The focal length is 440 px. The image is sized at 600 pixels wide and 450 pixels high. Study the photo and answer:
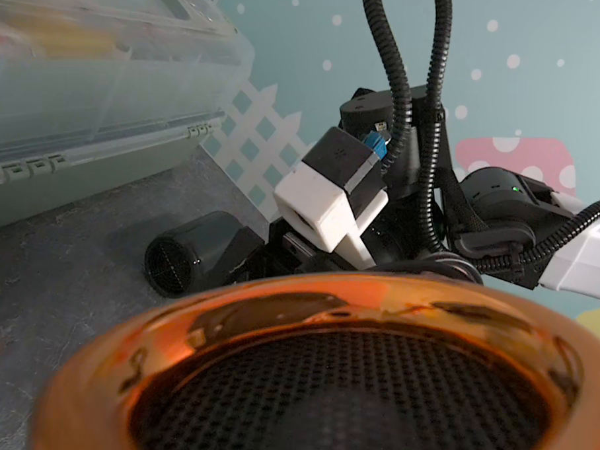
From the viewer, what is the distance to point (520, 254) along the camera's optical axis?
281mm

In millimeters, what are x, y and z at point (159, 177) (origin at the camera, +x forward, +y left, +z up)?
(666, 197, 63)

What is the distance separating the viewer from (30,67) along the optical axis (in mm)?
328

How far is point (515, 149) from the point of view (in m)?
0.647

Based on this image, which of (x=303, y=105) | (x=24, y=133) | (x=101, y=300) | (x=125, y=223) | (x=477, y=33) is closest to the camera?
(x=24, y=133)

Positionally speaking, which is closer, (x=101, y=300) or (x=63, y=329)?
(x=63, y=329)

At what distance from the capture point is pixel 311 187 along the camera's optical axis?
0.207 m

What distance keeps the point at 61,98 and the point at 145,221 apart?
0.763ft

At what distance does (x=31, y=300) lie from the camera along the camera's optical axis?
1.378 ft

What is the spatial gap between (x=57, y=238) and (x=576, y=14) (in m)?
0.694

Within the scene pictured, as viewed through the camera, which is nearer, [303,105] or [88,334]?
[88,334]

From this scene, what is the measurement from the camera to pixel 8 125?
34.2 cm

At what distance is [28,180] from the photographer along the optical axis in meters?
0.395

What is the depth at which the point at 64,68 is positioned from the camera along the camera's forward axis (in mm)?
356

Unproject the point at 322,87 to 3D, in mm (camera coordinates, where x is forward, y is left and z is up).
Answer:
(746, -43, 213)

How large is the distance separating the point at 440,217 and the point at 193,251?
28.8 centimetres

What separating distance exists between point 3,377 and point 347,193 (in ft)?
1.057

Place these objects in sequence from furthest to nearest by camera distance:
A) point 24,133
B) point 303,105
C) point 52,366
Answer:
point 303,105
point 52,366
point 24,133

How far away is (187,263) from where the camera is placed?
0.494 meters

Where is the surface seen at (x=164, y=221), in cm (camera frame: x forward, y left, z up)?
(60.9, 17.5, 0.3)

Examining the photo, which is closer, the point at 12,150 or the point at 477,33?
the point at 12,150

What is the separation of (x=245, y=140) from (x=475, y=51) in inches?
16.18

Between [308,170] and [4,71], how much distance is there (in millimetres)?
229
